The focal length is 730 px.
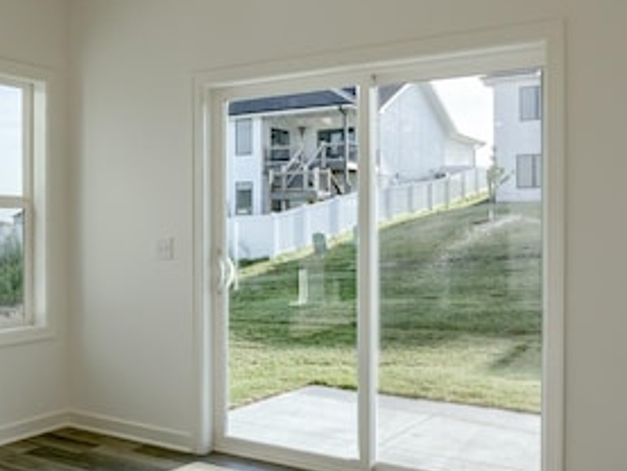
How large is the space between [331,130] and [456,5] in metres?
0.86

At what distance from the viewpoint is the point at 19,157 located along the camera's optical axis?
4.38 metres

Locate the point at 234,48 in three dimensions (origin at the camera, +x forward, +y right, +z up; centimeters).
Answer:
(389, -43, 100)

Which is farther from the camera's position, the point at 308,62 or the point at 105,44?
the point at 105,44

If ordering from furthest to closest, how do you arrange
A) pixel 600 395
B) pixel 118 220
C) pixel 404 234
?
1. pixel 118 220
2. pixel 404 234
3. pixel 600 395

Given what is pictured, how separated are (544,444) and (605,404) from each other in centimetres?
32

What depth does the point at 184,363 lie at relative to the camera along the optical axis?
4.10 metres

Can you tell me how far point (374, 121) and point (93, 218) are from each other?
189 cm

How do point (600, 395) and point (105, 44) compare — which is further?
point (105, 44)

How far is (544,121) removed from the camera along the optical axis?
318cm

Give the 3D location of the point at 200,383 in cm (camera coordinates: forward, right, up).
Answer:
(404, -64, -83)

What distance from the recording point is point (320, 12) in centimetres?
363

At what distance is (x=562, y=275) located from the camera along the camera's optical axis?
10.1 ft

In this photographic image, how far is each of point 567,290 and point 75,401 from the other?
3038mm

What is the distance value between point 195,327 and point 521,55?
2.19 m

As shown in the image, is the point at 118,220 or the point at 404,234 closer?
the point at 404,234

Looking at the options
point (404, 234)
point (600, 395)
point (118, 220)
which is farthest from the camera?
point (118, 220)

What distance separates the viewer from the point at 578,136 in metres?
3.05

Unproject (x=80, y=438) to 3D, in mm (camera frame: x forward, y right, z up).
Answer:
(4271, -1394, -1204)

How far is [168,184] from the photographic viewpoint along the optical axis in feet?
13.6

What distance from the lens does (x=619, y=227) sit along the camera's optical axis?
9.77 ft

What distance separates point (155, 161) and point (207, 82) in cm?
56

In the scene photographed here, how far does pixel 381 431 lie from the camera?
12.0 ft
